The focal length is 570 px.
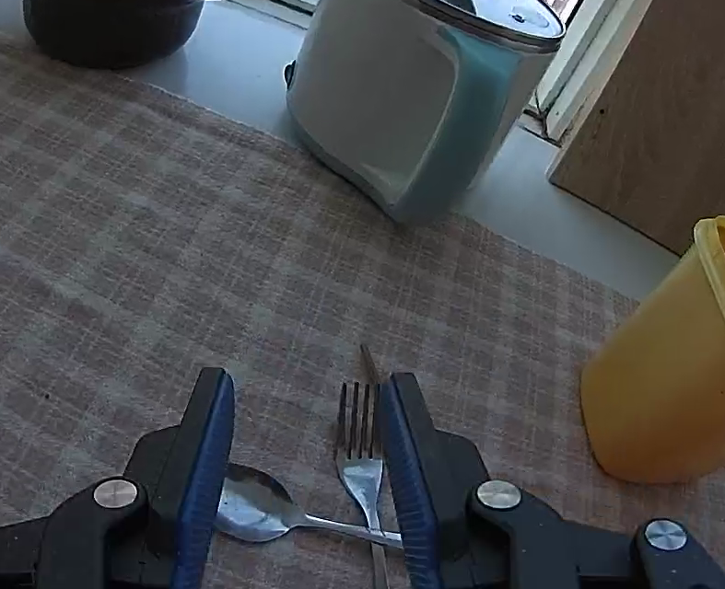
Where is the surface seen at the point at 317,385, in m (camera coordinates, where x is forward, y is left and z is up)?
(0.290, 0.023, -0.047)

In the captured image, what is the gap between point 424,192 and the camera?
32.9cm

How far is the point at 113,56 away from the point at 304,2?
0.24 m

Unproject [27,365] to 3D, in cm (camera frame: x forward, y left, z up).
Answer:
(23.2, 15.6, -3.7)

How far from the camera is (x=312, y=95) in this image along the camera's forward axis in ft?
1.21

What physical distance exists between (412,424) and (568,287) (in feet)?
1.15

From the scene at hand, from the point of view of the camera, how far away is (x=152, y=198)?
1.057 ft

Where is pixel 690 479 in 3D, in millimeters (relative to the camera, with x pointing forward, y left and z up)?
(341, -235, -135)

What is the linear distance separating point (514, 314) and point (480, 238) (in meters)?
0.07

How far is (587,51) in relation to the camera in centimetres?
50.6

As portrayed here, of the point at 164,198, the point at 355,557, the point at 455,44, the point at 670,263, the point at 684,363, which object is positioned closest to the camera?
the point at 355,557

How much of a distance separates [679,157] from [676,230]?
80 millimetres

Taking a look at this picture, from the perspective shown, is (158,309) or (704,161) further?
(704,161)

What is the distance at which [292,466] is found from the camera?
259 millimetres

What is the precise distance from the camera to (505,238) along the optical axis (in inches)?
16.62

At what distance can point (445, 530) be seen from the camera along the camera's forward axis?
0.256 feet

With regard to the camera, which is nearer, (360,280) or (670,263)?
(360,280)

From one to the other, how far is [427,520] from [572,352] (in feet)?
1.07

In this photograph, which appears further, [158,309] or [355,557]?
[158,309]

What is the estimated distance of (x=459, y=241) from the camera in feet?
1.31

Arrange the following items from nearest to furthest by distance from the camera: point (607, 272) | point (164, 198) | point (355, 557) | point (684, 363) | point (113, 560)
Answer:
point (113, 560) < point (355, 557) < point (684, 363) < point (164, 198) < point (607, 272)

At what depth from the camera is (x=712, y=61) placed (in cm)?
40.6

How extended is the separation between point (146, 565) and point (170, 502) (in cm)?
1.1
